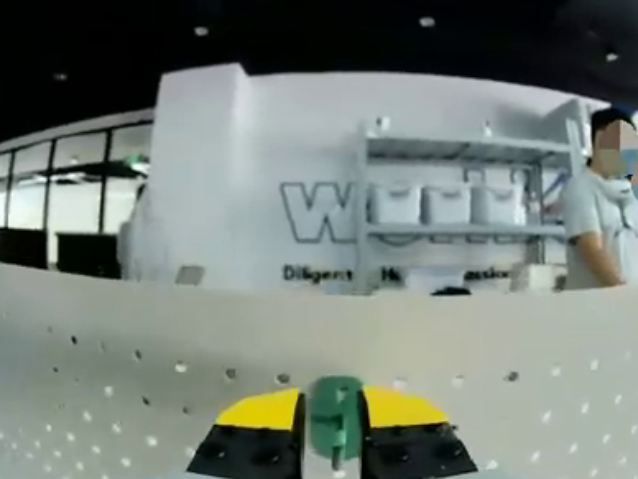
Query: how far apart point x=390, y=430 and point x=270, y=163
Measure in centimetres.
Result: Approximately 272.1 centimetres.
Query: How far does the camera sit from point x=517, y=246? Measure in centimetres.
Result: 243.5 centimetres from the camera.
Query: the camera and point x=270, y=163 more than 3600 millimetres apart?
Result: nope
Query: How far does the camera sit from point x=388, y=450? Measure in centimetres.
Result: Somewhere near 7.2 centimetres.
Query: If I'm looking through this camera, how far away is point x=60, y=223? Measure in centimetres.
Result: 339.9 centimetres from the camera.
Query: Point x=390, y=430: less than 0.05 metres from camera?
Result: nope
